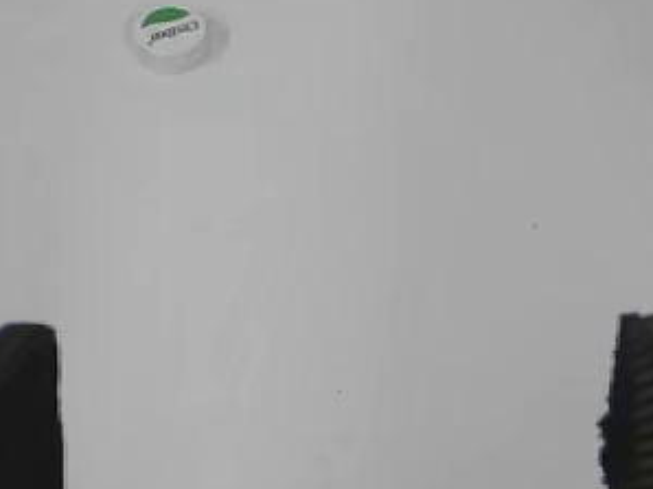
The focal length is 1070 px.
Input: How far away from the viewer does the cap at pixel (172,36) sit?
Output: Around 44.8 cm.
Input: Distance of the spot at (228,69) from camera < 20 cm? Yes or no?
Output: No.
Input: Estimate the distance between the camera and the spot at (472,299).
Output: 39.8 cm or so.
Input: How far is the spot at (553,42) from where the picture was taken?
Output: Somewhere near 47.0 cm.
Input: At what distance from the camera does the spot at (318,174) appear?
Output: Roughly 42.7 cm.
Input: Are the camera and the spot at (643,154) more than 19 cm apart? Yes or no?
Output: Yes.
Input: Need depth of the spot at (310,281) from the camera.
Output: Somewhere near 40.0 cm.
